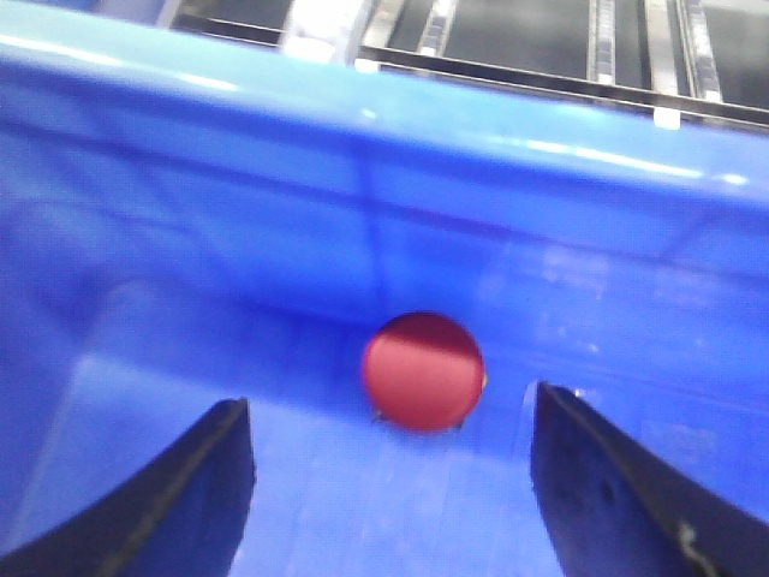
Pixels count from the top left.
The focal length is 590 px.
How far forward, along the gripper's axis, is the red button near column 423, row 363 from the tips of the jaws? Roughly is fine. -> About 60 mm.
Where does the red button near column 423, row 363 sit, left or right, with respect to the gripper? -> Right.
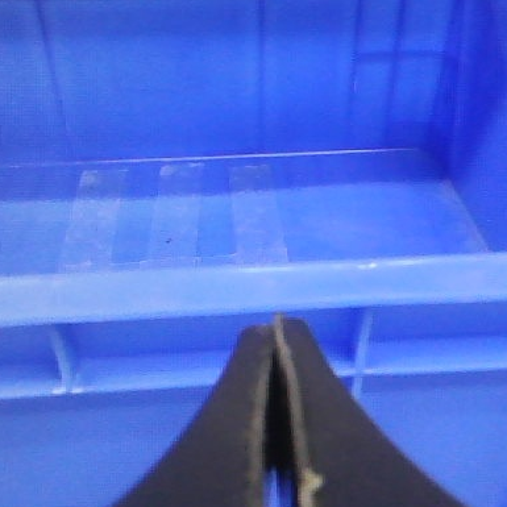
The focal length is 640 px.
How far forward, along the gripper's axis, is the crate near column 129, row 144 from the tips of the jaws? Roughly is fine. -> About 339 mm.
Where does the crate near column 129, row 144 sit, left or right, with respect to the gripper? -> Left.
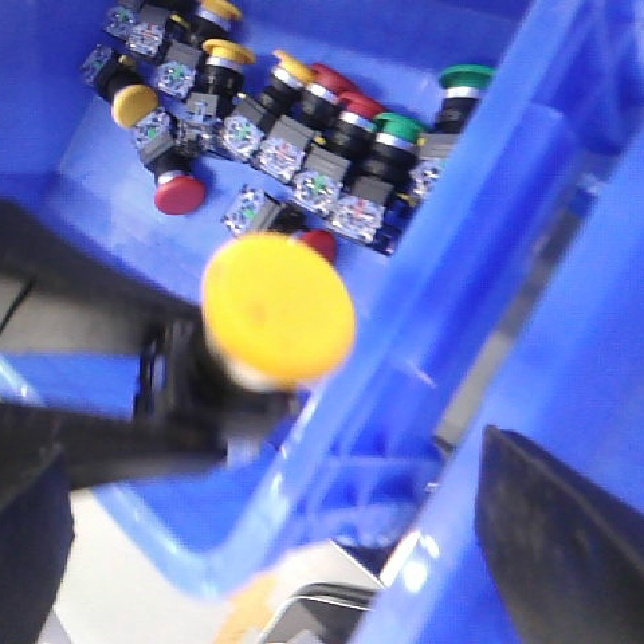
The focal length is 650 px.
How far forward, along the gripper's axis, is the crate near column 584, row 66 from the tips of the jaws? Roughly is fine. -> About 168 mm.
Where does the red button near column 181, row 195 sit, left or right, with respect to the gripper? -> Left.
